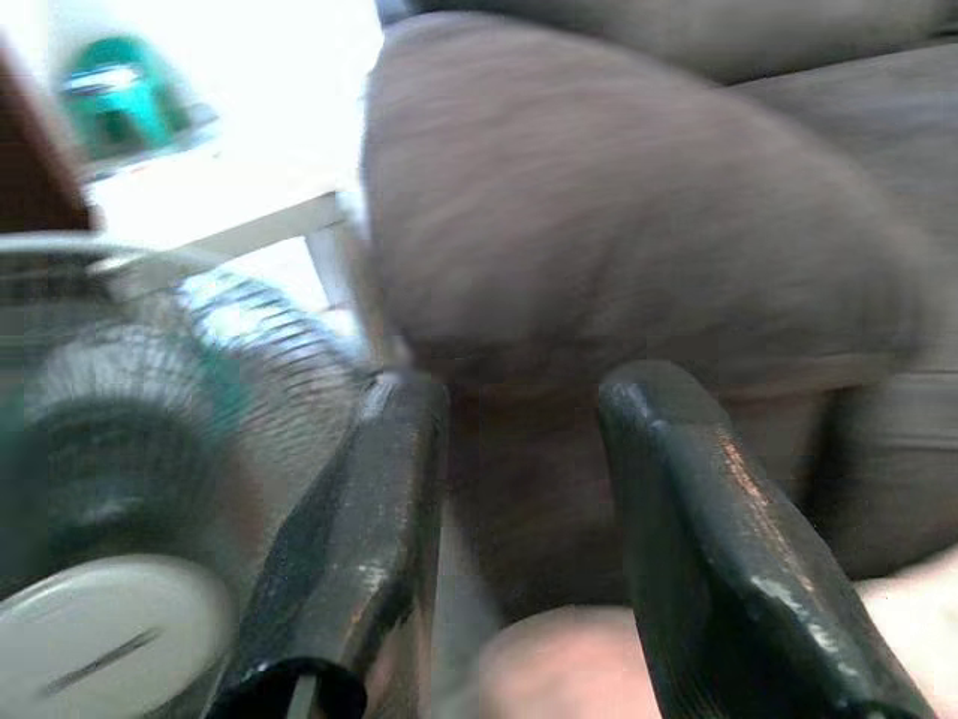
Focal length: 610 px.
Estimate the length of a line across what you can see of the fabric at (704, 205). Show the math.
Actual size: about 22.9 cm
Endpoints: (370, 204), (886, 207)
Size in pixels = sqrt((886 - 370)^2 + (207 - 204)^2) = 516 px
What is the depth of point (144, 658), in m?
0.301
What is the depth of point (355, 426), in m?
0.076
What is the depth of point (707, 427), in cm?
7.2
